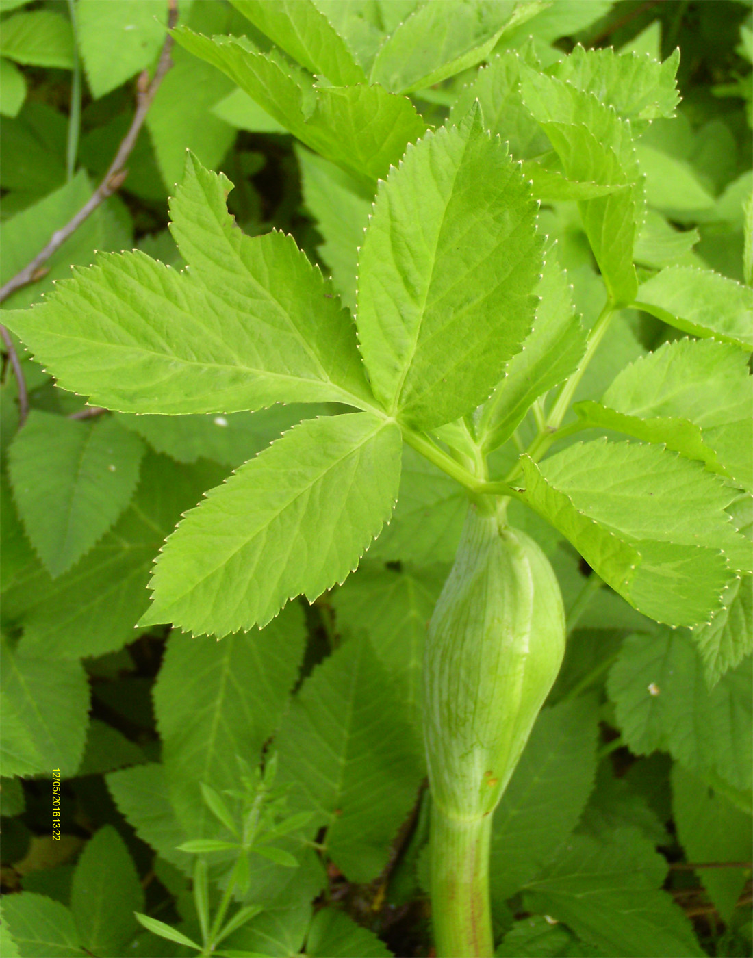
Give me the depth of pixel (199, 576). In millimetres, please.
246 millimetres

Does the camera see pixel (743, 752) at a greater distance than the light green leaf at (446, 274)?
yes

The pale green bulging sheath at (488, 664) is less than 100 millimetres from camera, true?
no

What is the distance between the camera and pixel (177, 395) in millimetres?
253 millimetres

